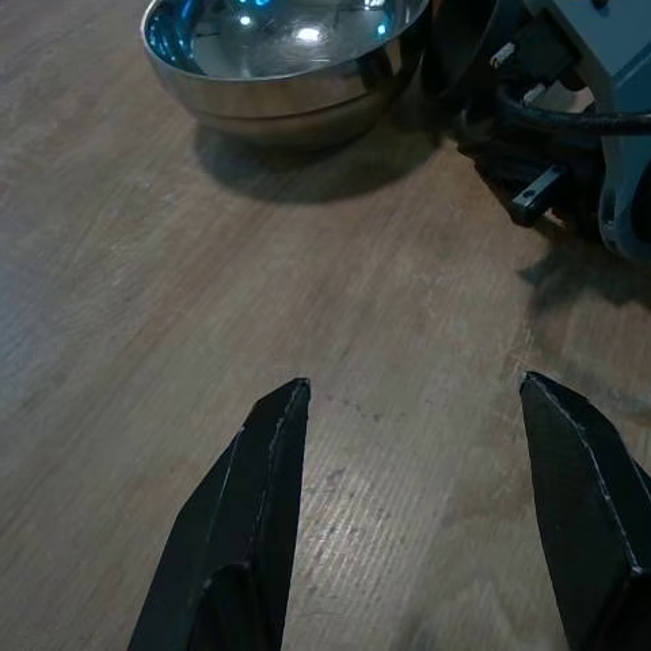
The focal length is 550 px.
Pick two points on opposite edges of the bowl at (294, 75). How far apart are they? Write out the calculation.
Physical size ≈ 13.8 cm
Edge pixels: (158, 75), (410, 75)
Apparent size = 410 - 158 = 252 px
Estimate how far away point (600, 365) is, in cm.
24.5
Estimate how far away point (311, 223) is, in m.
0.302
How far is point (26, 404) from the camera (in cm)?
25.2
